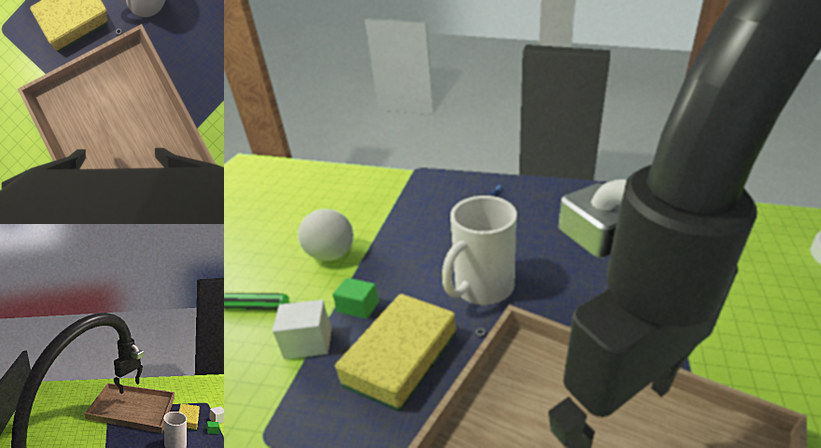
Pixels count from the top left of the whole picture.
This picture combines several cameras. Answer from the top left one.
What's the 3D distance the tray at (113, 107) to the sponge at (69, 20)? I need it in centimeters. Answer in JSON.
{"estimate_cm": 16.2}
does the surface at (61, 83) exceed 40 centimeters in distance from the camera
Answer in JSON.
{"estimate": false}
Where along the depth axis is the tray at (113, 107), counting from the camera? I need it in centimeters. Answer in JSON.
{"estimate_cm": 23.2}
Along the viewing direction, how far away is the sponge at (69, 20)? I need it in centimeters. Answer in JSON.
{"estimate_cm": 20.6}
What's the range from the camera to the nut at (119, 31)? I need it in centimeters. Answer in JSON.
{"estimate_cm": 23.5}
